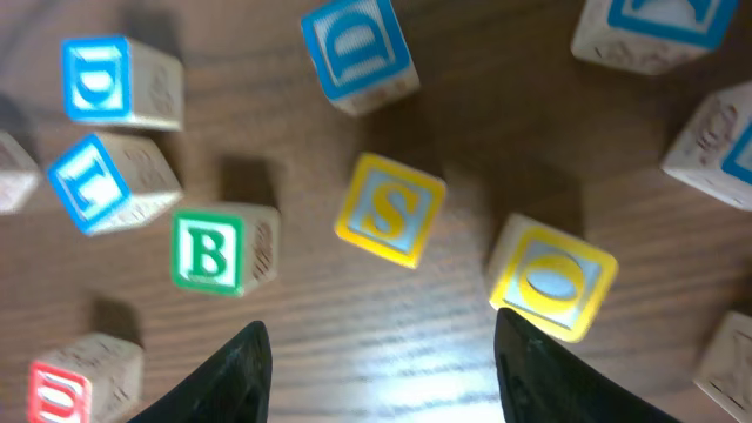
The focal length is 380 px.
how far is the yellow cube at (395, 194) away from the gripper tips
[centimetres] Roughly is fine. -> About 5 centimetres straight-line.
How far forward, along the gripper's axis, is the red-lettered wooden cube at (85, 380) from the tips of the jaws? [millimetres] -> Still 42 millimetres.
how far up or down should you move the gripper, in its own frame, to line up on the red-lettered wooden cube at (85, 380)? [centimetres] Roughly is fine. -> It's 6 centimetres down.
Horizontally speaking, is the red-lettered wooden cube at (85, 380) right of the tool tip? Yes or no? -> no
